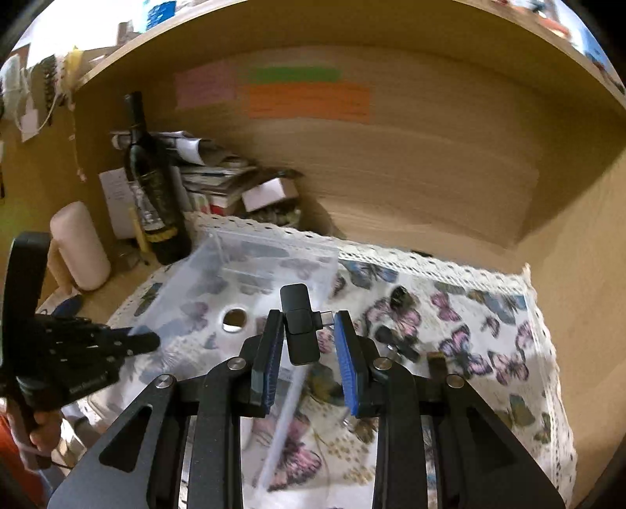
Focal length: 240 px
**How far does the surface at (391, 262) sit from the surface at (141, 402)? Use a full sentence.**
A straight line from the surface at (141, 402) to the surface at (391, 262) would be 35.3 centimeters long.

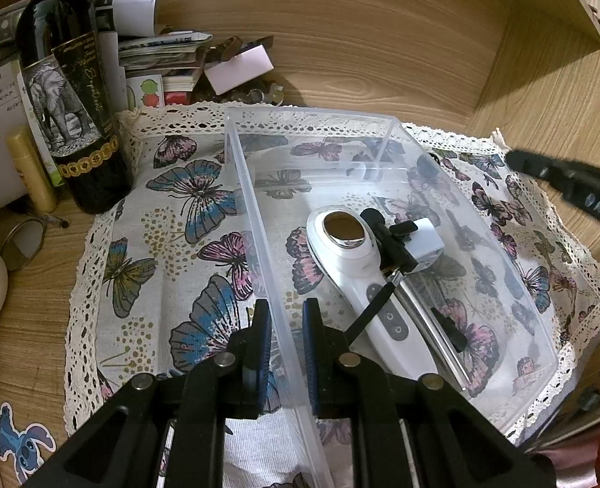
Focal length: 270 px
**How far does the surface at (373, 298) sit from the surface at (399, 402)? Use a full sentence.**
A straight line from the surface at (399, 402) to the surface at (373, 298) would be 10.3 centimeters long.

